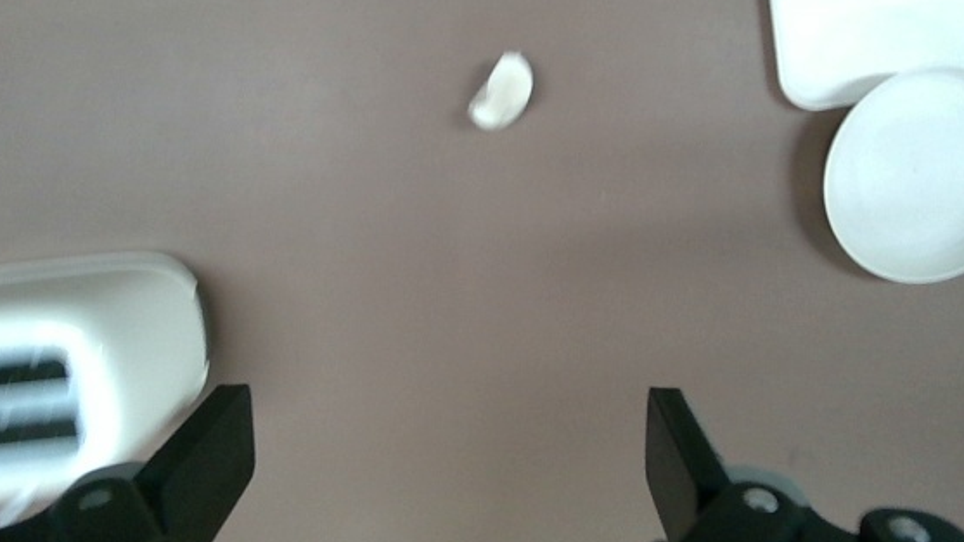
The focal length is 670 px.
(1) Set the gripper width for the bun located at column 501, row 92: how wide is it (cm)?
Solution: 4.2 cm
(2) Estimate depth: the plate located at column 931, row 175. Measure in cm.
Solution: 62.5 cm
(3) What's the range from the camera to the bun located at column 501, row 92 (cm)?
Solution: 57.9 cm
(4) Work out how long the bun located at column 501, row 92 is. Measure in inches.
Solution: 2.8 in
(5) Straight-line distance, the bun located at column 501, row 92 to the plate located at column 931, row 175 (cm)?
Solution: 41.5 cm
